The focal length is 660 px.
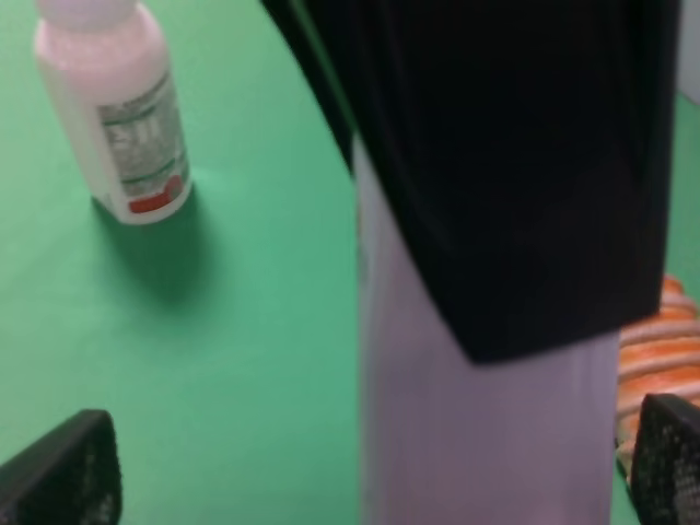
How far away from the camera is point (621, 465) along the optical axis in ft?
1.06

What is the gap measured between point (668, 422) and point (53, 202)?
34.3cm

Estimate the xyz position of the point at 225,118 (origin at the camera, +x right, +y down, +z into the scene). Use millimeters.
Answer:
(-77, -93, 414)

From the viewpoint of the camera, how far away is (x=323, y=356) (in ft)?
1.11

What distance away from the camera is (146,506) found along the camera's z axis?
293 millimetres

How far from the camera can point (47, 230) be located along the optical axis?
357 mm

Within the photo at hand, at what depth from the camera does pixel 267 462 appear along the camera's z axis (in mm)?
309

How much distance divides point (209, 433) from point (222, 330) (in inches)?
2.10

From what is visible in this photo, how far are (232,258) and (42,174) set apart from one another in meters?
0.12

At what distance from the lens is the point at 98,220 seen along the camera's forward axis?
0.36 meters

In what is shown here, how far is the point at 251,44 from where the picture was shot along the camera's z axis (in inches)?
17.74

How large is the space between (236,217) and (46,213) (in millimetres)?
102

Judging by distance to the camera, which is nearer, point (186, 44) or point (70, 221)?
point (70, 221)

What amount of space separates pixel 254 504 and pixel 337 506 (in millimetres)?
38

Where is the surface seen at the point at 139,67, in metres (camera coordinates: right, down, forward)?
(-0.088, -0.085, 0.281)

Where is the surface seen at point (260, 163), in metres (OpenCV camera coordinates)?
(-0.053, -0.063, 0.399)

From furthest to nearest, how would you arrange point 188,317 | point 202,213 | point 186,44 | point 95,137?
point 186,44 → point 202,213 → point 188,317 → point 95,137

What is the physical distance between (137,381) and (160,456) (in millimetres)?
39

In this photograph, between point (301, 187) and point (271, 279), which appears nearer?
point (271, 279)

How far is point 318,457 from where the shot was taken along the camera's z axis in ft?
1.02

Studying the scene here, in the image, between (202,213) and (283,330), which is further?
(202,213)

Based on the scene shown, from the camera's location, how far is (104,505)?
0.10m

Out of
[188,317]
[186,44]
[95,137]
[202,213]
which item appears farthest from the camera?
[186,44]
